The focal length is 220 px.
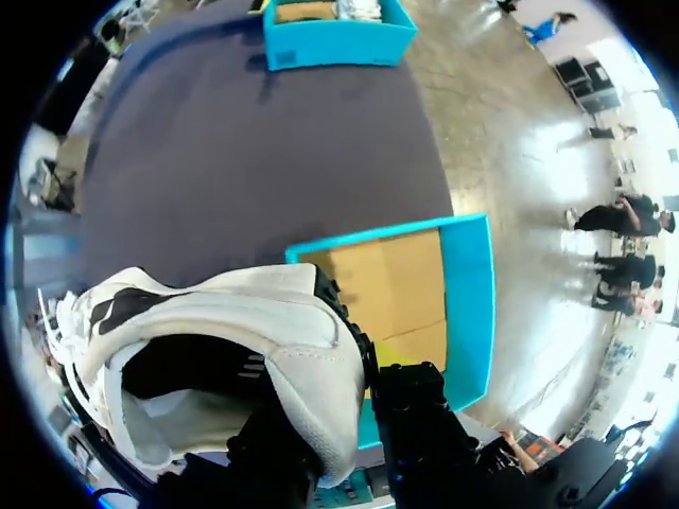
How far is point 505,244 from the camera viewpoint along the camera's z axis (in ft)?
4.862

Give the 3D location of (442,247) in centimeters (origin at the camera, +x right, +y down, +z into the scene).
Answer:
(18.1, -2.7, 43.2)

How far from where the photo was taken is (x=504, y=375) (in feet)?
5.469

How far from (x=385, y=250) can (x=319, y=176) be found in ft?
0.601

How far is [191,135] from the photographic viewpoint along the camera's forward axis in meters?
0.314

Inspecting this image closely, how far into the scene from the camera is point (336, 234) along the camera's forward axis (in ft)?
1.307

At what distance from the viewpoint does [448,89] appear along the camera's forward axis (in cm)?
127.4

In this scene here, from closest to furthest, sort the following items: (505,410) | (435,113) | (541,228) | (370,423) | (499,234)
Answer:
(370,423)
(435,113)
(499,234)
(541,228)
(505,410)

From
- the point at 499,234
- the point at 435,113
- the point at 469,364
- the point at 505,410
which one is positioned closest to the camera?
the point at 469,364

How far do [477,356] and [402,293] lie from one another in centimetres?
20.8

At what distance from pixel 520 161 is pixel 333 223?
2082 mm

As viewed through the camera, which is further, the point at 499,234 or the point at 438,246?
the point at 499,234

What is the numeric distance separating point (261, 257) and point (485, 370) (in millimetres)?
478

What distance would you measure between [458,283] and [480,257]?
85 millimetres

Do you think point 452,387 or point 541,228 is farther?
point 541,228

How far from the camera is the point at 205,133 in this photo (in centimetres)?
32.2

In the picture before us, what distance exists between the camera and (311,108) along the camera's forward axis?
0.365 m

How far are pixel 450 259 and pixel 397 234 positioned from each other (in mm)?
119

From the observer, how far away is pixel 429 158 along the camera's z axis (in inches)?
16.72

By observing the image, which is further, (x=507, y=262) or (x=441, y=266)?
(x=507, y=262)

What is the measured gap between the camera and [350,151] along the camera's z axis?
0.390 meters

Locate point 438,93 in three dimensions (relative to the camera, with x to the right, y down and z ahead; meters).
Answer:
(0.642, -1.272, 1.261)

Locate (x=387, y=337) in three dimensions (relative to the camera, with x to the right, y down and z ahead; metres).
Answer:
(0.068, 0.156, 0.431)
